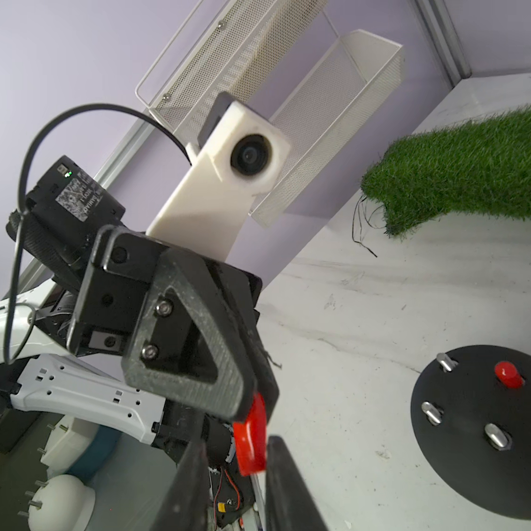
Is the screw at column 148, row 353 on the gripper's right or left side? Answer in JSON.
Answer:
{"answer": "left"}
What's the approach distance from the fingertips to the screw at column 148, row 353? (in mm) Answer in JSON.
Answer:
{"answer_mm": 57}
